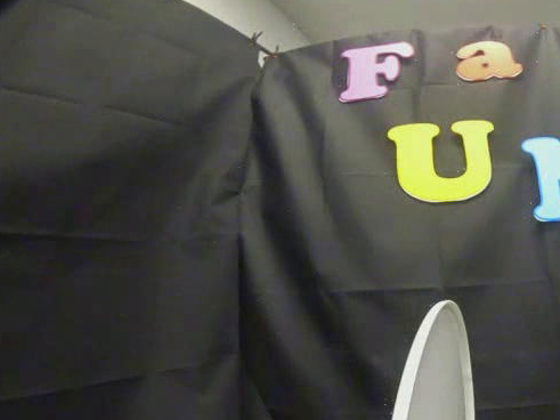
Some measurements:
The depth of the spot at pixel (542,338) is 73cm.
Between the spot at pixel (154,342) and the spot at pixel (197,228), the one that comes first in depth is the spot at pixel (154,342).
The camera sees the spot at pixel (525,282) at a depth of 80cm.
In terms of distance to the camera, between the spot at pixel (188,170) and the spot at pixel (373,37) the larger belongs to the spot at pixel (373,37).
The spot at pixel (451,94) is at a depth of 110cm.
